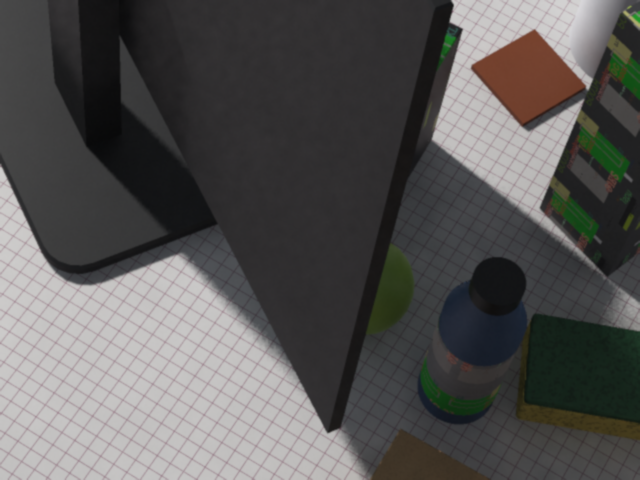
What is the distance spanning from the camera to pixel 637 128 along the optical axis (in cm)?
96.9

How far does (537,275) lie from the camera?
1086mm

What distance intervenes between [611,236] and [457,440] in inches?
6.45

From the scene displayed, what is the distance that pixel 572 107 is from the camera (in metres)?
1.15

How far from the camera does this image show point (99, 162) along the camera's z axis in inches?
42.73

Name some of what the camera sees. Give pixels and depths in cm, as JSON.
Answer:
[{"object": "bottle", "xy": [474, 343], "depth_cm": 93.7}]

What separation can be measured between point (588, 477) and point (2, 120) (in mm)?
441

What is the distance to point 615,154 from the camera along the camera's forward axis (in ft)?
3.29

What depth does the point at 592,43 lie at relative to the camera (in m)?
1.14

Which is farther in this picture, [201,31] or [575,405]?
[575,405]

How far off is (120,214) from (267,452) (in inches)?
7.22

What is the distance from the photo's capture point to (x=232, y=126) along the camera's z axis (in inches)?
33.40

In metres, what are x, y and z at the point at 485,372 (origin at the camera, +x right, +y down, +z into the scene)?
(0.095, 0.076, 0.962)

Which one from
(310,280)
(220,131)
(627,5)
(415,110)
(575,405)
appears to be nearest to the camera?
(415,110)

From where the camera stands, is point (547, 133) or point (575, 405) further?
point (547, 133)

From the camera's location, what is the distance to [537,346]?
102.6 centimetres

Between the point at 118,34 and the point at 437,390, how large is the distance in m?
0.29

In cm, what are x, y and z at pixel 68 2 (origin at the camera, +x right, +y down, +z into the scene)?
(-14.7, -13.9, 97.7)
